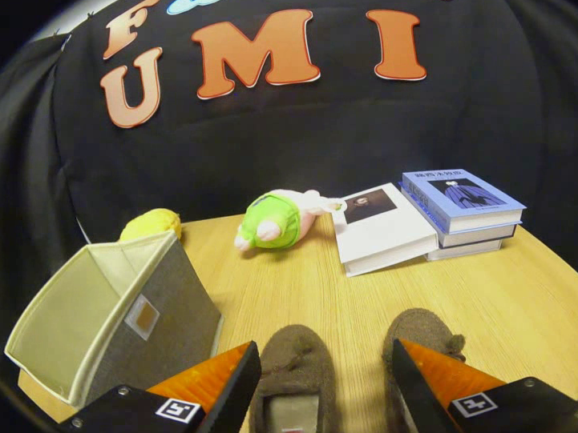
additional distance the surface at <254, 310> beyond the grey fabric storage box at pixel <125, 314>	18.6 centimetres.
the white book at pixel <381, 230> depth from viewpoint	42.5 centimetres.
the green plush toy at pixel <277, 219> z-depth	45.6 centimetres.
